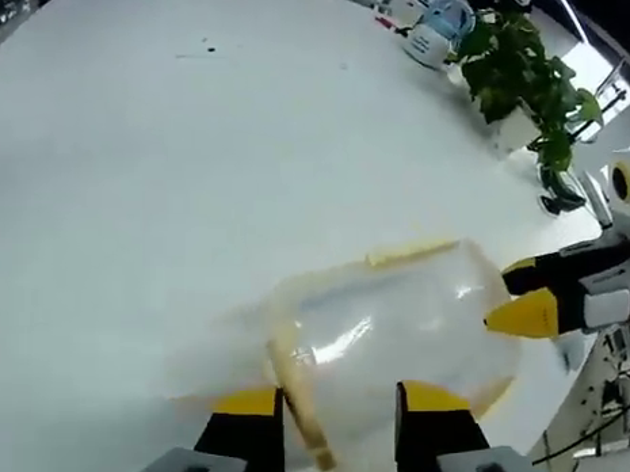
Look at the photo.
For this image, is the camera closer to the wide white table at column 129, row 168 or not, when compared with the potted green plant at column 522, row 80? yes
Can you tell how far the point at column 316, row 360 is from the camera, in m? approximately 0.179m
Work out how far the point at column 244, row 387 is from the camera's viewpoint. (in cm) approximately 15.5cm
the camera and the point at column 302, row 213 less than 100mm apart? no
